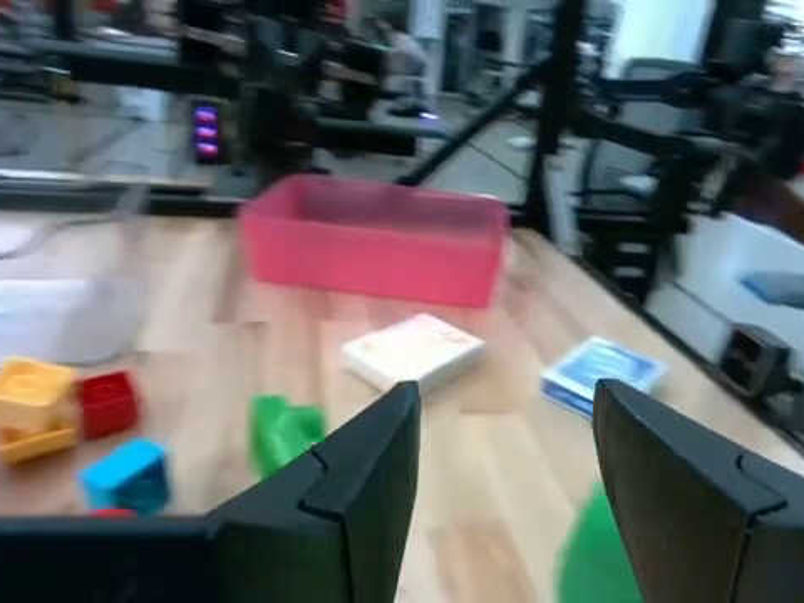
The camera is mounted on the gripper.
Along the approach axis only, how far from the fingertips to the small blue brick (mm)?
approx. 105 mm
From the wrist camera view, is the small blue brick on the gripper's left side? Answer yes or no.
yes
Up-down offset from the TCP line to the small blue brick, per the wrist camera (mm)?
102 mm down
